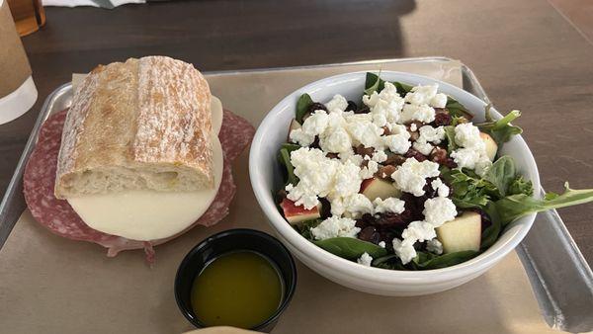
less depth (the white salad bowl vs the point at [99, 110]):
the white salad bowl
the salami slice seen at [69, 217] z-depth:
538 millimetres
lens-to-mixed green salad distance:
466 millimetres
